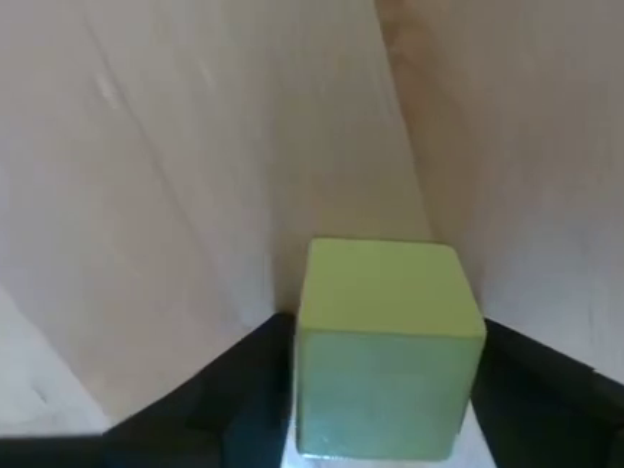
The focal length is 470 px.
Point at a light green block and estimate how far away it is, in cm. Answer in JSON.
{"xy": [384, 347], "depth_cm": 7.9}
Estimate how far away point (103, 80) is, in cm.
7.7
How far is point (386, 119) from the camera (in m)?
0.078
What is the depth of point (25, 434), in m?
0.118
